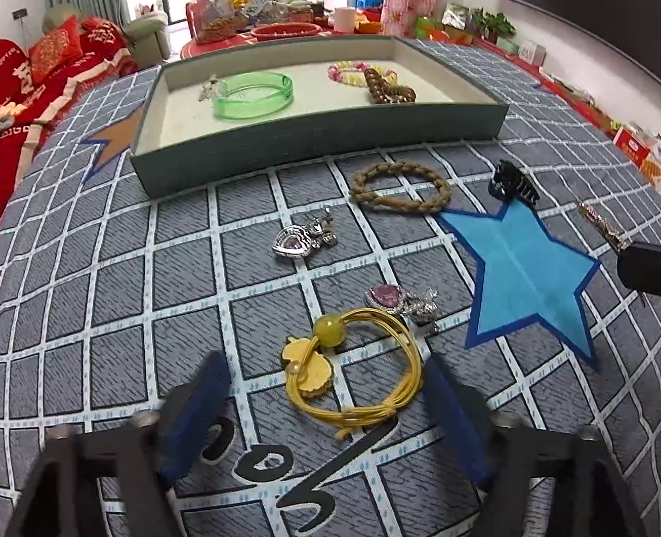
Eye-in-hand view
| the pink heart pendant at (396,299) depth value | 0.129 m |
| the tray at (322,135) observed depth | 0.183 m |
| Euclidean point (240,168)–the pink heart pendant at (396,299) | 0.124 m |
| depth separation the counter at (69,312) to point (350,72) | 0.164 m |
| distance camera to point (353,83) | 0.263 m |
